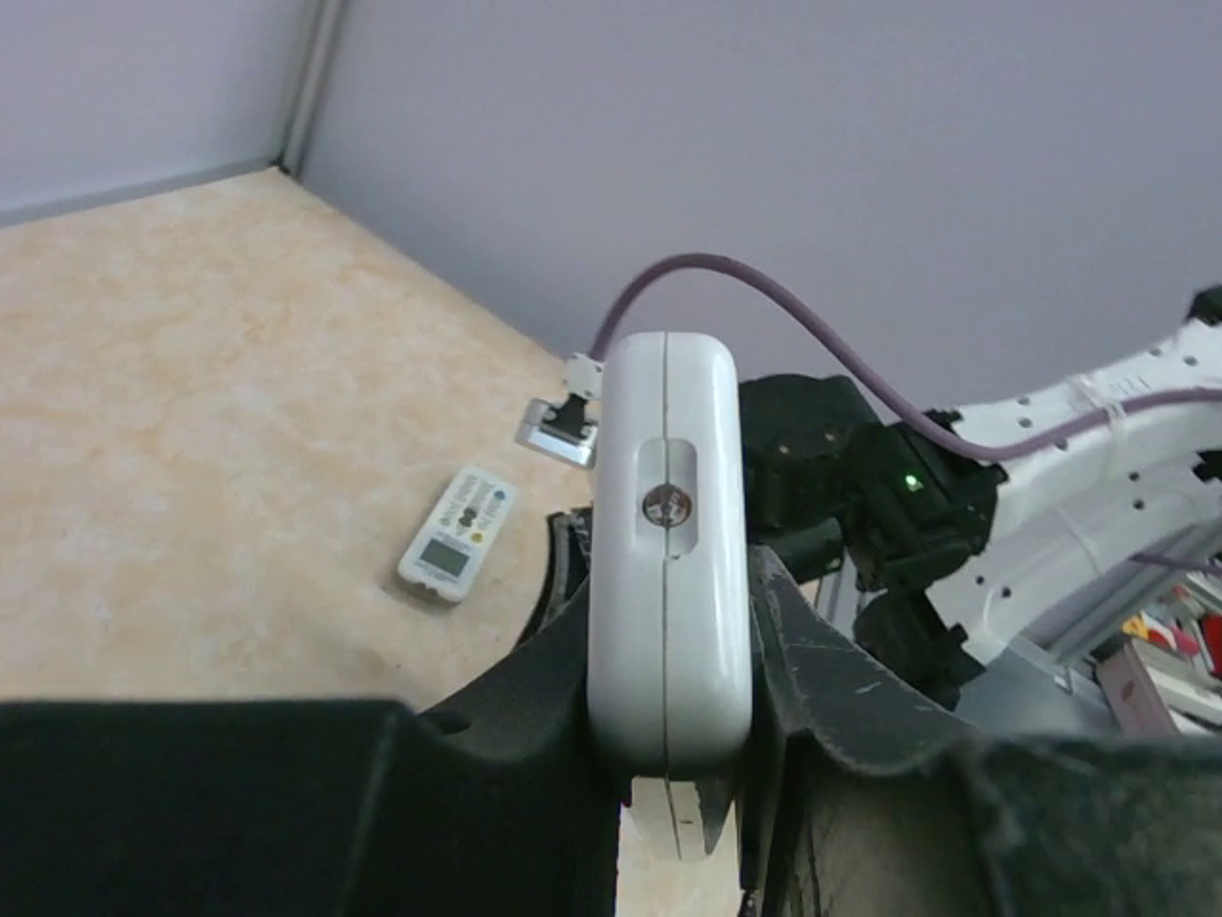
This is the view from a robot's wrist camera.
Measured across, the white remote near x=449, y=545 comes to 0.05 meters.
